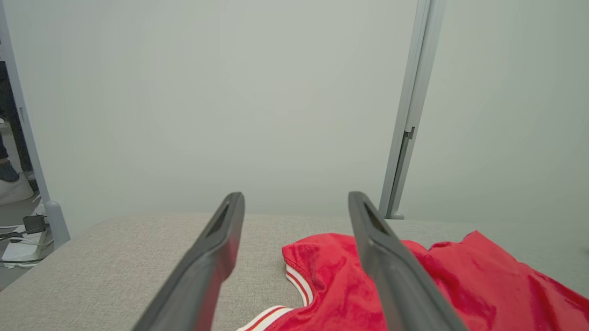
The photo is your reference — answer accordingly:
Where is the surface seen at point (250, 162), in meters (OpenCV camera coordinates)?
(-0.116, -0.008, 0.707)

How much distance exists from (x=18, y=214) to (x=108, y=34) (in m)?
1.067

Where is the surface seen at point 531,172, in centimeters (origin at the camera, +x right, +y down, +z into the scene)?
(69.7, 2.0, 74.2)

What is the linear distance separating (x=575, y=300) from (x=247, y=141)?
636 mm

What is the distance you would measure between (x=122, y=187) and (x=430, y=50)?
0.873 m

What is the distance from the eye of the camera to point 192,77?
630 millimetres

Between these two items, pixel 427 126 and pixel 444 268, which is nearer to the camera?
pixel 444 268

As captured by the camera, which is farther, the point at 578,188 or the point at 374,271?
the point at 578,188

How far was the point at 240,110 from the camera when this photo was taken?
2.171 ft

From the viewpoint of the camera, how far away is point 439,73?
2.168 feet

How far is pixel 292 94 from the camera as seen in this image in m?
0.655

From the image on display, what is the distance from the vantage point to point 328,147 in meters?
0.704

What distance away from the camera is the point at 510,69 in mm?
654

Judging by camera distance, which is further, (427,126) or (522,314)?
(427,126)

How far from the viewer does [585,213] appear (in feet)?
2.570

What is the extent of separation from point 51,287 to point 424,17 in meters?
0.837

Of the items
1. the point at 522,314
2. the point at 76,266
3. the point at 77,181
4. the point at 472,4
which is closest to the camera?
the point at 522,314

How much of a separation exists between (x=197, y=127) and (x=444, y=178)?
69.4 cm

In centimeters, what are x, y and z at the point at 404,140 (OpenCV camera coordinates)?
(30.1, -6.7, 71.7)

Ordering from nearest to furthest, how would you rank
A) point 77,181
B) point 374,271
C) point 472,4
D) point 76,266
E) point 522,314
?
point 374,271
point 522,314
point 76,266
point 472,4
point 77,181

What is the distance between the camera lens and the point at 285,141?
69.3cm

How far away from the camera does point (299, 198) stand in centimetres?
74.8

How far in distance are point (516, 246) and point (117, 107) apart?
862mm
